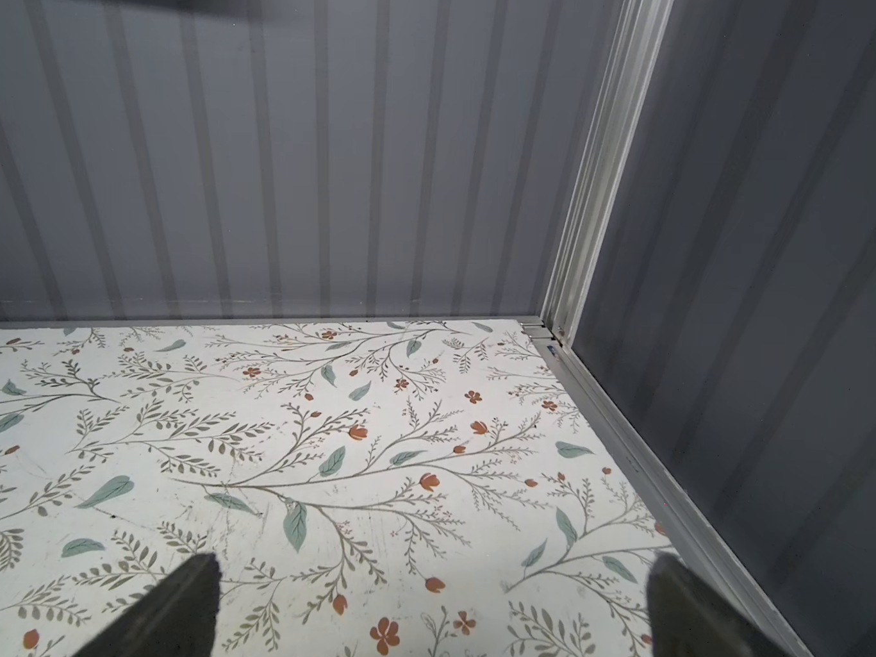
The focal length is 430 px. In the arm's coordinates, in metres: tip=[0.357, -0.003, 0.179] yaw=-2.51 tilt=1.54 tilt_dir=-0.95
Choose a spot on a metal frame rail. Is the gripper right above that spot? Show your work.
Metal frame rail: pixel (640, 476)
Spot straight below the gripper: below the image
Gap right in the image ≈ 0.205 m
Gap up in the image ≈ 0.208 m
Image right, in the arm's axes = (cos(yaw), sin(yaw)) = (cos(-2.51), sin(-2.51)) = (-0.807, -0.590)
Image up, in the arm's axes = (-sin(yaw), cos(yaw)) = (0.590, -0.807)
Move = gap right · image right + gap up · image up = 0.205 · (-0.807, -0.590) + 0.208 · (0.590, -0.807) = (-0.043, -0.289) m
New position = tip + move = (0.357, -0.003) + (-0.043, -0.289) = (0.314, -0.292) m
Distance to move = √((-0.043)² + (-0.289)²) = 0.292 m
Lined up (within 0.02 m)? 0.292 ≥ 0.02, so no
